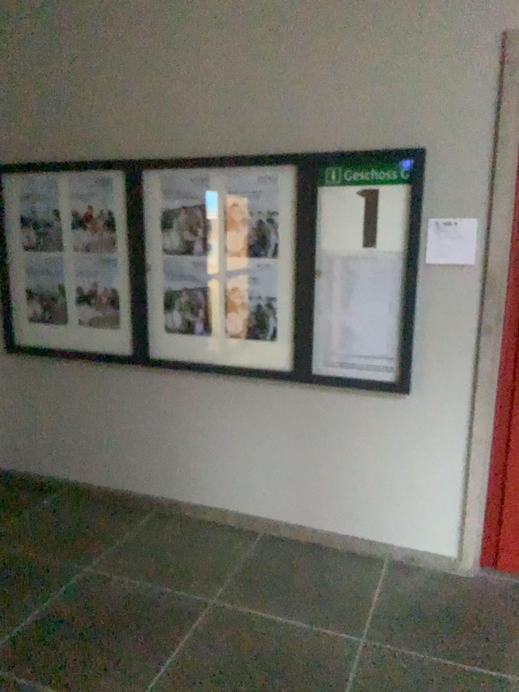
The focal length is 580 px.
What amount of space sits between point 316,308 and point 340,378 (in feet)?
1.22

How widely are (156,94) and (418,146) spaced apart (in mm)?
1377

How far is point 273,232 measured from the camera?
115 inches

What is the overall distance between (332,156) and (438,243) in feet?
2.08

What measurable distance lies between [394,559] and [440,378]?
95 cm

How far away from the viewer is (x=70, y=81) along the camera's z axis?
3.20 meters

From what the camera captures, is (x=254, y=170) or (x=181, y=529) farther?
(x=181, y=529)

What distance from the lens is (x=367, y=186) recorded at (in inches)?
107

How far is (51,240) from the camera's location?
344 centimetres

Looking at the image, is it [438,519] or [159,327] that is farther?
[159,327]

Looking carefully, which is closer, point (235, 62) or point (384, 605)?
point (384, 605)

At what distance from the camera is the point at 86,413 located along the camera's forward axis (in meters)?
3.58

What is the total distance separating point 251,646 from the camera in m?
2.33

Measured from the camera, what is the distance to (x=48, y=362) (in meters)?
3.62

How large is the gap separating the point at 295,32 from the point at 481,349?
1707mm

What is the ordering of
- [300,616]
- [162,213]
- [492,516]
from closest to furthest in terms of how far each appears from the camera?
[300,616]
[492,516]
[162,213]

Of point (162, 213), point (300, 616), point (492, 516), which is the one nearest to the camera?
point (300, 616)

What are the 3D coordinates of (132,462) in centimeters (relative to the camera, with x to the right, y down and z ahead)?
(-76, 75, 351)

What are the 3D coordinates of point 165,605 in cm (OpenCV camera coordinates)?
(-41, 118, 258)

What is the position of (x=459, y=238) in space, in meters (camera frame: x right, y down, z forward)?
(0.91, -0.45, 2.63)

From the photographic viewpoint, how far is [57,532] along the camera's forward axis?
3170mm

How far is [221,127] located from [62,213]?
3.62 feet

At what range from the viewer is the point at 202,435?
330 centimetres
